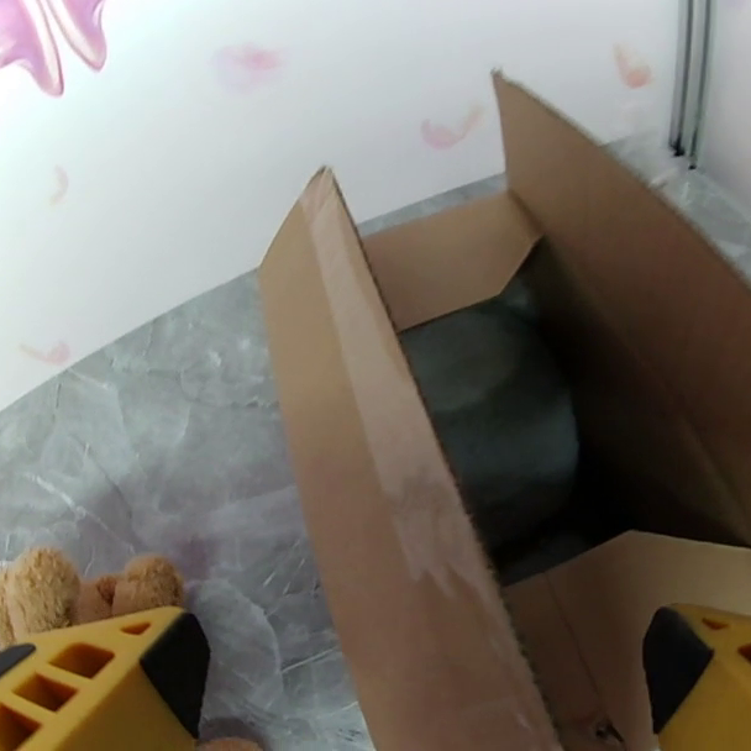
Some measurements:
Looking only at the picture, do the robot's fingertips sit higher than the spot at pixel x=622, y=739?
yes
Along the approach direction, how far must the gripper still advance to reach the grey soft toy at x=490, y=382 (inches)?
5.9
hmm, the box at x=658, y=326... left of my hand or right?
right
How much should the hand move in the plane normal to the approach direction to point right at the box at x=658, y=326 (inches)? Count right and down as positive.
[2.8, -1.2]
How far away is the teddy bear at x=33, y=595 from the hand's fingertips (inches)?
9.5
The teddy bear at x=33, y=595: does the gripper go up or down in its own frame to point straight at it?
down
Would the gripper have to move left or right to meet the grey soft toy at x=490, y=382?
right
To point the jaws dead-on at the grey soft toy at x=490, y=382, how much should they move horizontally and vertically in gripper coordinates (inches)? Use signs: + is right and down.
[1.0, 0.8]
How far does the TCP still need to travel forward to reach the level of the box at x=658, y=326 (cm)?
8.8
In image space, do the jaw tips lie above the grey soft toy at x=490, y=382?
no
